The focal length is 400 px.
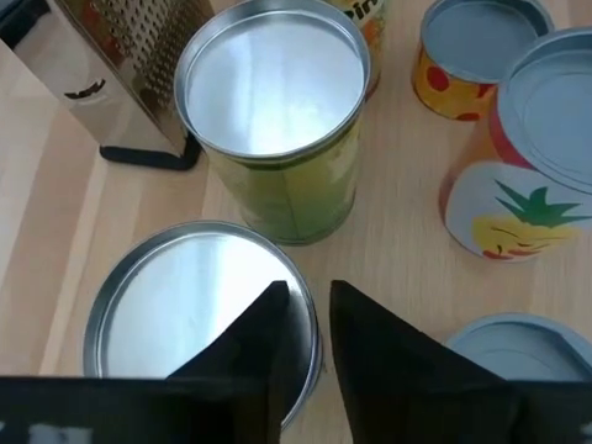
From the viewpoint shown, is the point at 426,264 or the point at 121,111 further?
the point at 121,111

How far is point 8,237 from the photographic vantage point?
283 mm

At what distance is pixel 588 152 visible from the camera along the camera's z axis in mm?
138

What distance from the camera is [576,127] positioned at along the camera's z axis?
142 mm

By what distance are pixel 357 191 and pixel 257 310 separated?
0.151m

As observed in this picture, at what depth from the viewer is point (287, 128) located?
132 millimetres

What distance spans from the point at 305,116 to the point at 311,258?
0.322ft

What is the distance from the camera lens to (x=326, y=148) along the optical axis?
0.134 m

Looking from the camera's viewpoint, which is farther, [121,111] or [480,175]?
[121,111]

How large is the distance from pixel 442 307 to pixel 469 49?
0.447 ft

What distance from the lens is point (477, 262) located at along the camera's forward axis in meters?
0.208

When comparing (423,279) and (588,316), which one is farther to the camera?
(588,316)

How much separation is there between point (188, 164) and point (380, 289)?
164mm

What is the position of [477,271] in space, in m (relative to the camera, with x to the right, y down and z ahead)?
(0.091, 0.025, 0.206)

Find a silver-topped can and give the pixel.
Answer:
(193, 307)

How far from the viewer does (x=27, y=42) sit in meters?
0.188

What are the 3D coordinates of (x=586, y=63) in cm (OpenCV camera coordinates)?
(10.4, -5.7, 15.0)

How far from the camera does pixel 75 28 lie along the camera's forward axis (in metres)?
0.177
